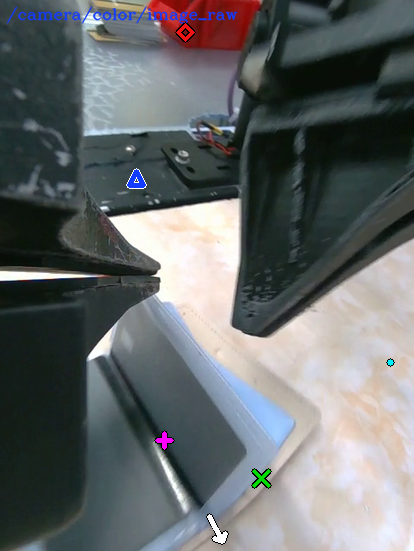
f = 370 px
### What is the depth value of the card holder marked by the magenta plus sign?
17.2 cm

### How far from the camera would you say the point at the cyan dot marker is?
23.6 cm

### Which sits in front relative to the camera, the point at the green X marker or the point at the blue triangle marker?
the point at the green X marker

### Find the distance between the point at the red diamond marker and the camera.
61.4 cm

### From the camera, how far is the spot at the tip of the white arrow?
15.0 cm

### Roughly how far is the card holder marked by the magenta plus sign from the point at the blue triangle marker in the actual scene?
23.3 cm

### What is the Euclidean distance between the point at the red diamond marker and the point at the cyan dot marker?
60.8 cm

